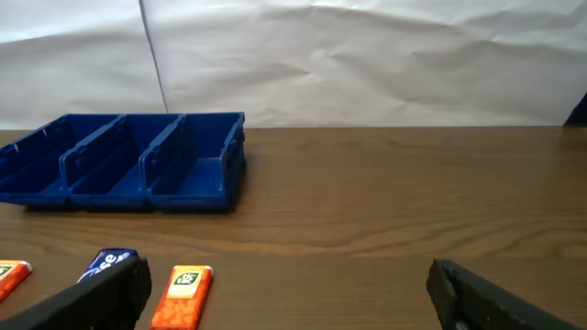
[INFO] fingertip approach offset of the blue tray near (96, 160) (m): 0.287
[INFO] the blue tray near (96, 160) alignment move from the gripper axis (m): left 0.273; down 0.112
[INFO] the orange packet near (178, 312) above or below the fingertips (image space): below
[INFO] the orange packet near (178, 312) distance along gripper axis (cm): 8.9
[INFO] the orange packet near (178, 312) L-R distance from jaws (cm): left 9.8
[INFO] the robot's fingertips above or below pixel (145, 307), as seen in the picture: above
